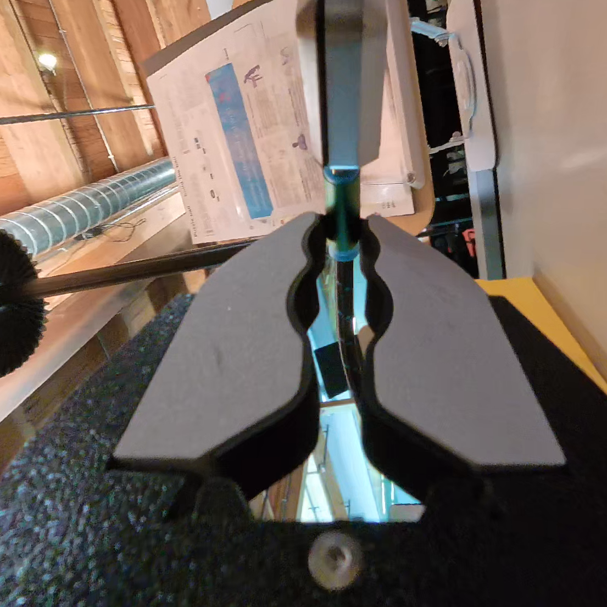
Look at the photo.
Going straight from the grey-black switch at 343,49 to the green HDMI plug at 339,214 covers 52 mm.
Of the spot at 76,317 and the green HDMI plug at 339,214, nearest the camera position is the green HDMI plug at 339,214.
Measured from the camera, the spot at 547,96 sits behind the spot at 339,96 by 226 mm.
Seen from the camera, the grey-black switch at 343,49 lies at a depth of 81 mm.
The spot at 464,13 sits 480 mm from the camera.
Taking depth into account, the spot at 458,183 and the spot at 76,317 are 2270 mm apart.
